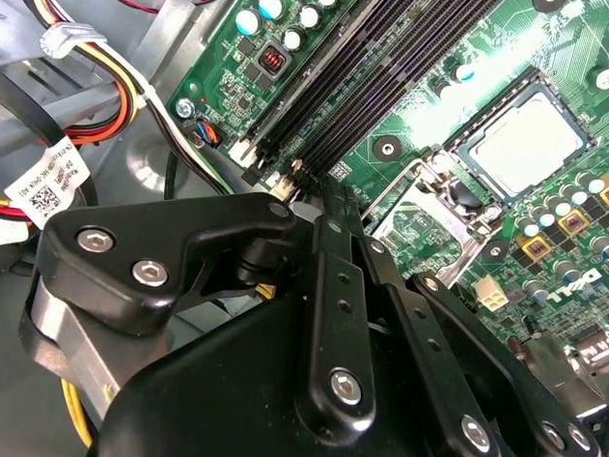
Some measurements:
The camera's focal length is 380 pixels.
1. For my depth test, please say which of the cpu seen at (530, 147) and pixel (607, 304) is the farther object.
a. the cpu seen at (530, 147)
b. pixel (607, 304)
b.
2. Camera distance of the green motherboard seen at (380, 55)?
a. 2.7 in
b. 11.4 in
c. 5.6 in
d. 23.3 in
c.
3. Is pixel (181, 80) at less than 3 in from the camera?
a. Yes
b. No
b.
